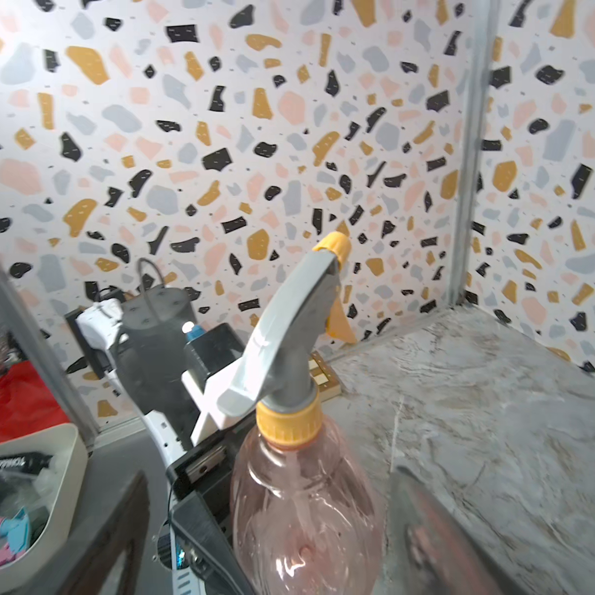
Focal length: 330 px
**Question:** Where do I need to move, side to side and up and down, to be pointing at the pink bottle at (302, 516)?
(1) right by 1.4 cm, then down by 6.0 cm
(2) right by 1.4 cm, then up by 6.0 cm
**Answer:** 1

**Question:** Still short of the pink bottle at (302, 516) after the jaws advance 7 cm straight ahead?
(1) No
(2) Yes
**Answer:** 1

